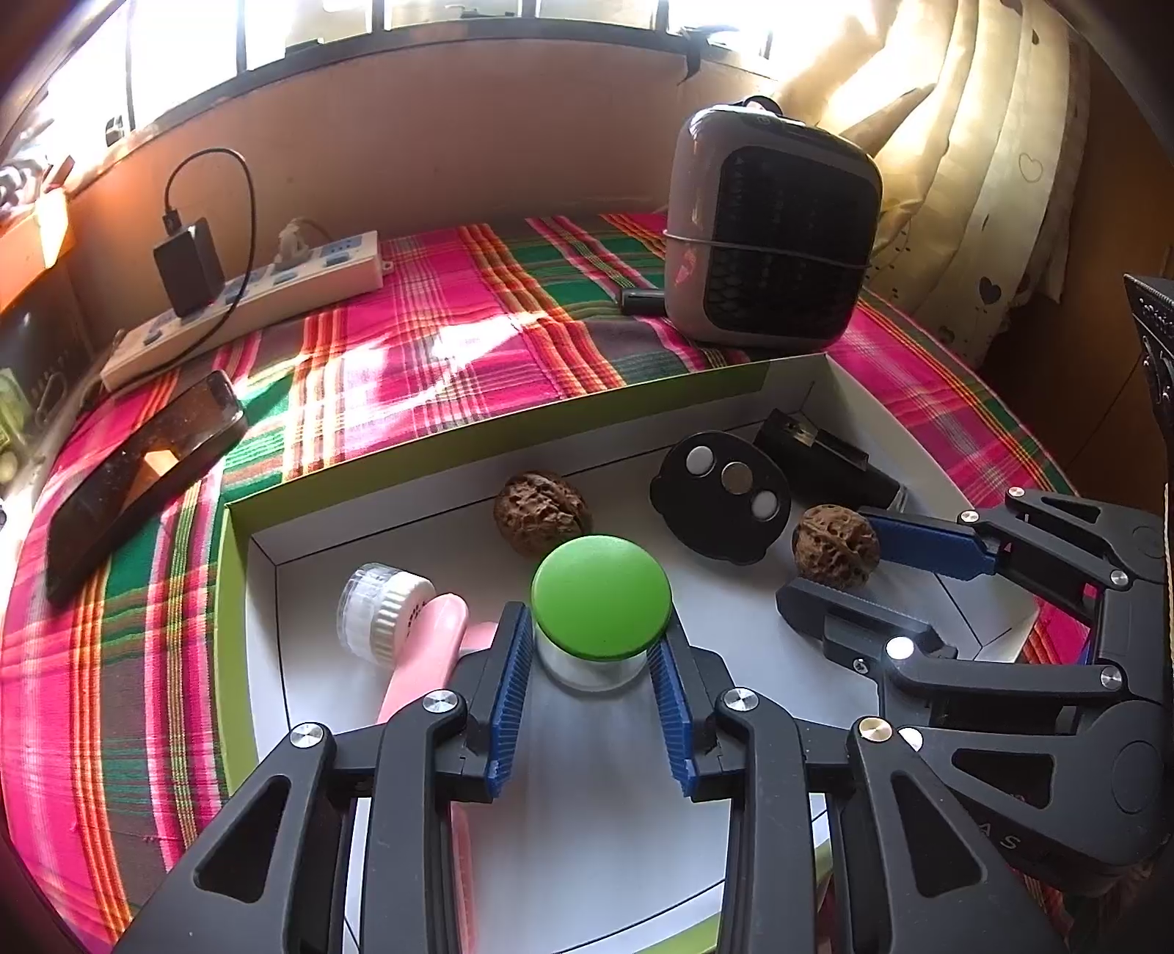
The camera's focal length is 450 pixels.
Given a 5.9 centimetres finger opening, is the capped jar too wide? (yes/no)
No.
Along the camera's axes, how far is it from the facial brush located at (431, 646) to the capped jar located at (600, 613) in each of left/right, up/down and forward/back? [cm] Round it.
Right by 4 centimetres, up by 1 centimetre, forward by 0 centimetres.
